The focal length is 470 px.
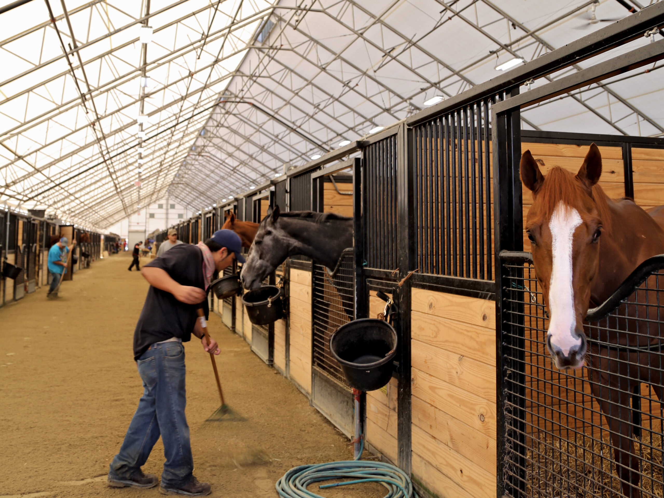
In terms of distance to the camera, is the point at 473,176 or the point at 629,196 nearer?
the point at 473,176

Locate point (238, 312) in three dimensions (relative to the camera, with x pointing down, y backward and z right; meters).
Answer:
(1.10, -8.09, -1.62)

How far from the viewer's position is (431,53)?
42.0ft

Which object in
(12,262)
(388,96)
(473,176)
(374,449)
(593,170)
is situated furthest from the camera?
(388,96)

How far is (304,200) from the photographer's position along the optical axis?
5035 mm

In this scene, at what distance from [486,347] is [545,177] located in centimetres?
77

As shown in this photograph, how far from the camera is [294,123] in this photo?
20.9 metres

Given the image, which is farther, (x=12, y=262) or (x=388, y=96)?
(x=388, y=96)

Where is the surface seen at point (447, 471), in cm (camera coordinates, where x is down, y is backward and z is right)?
(110, -231, 57)

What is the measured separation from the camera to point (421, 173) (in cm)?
267

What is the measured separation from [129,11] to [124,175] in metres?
21.3

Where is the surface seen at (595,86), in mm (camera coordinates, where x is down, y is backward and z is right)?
(-3910, -11250, 6353)

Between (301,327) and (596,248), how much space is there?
133 inches

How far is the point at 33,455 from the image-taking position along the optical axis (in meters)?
3.09

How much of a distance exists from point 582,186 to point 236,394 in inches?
151

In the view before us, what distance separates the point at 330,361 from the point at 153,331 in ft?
5.78

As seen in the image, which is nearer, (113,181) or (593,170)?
(593,170)

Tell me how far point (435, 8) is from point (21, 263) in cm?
1216

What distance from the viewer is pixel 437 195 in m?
2.50

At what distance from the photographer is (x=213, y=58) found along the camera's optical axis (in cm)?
1708

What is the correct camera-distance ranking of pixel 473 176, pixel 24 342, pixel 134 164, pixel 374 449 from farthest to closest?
pixel 134 164 > pixel 24 342 > pixel 374 449 > pixel 473 176

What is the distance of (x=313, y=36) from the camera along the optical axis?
1477 cm

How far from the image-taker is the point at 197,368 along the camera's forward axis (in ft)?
18.1
